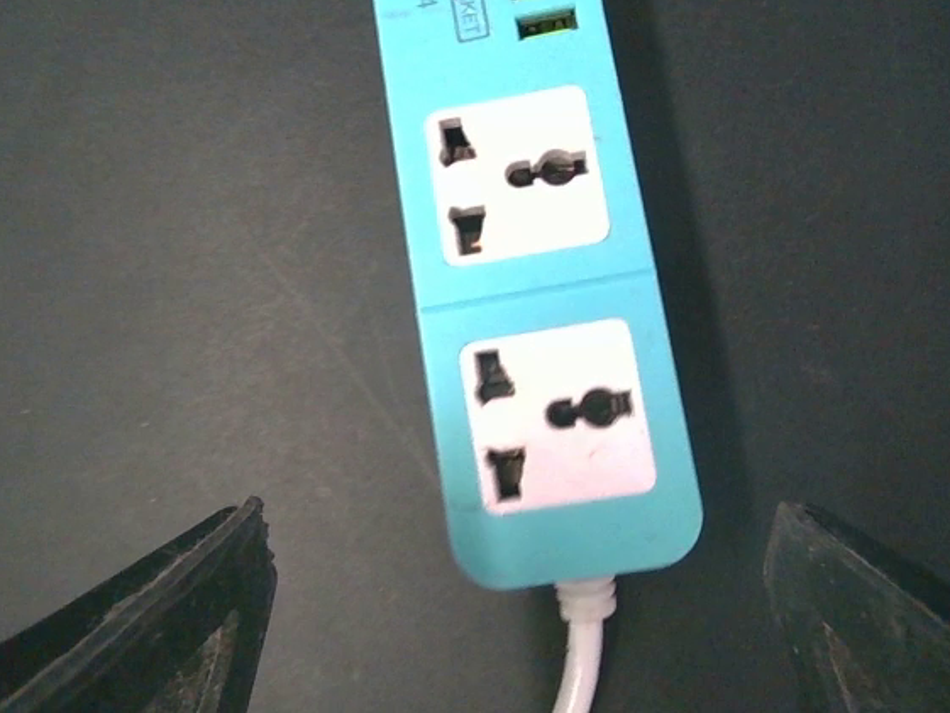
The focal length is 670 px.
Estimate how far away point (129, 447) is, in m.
0.17
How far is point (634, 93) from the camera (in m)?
0.17
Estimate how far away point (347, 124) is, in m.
0.17
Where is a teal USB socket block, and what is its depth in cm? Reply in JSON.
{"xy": [554, 395], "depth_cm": 13.0}
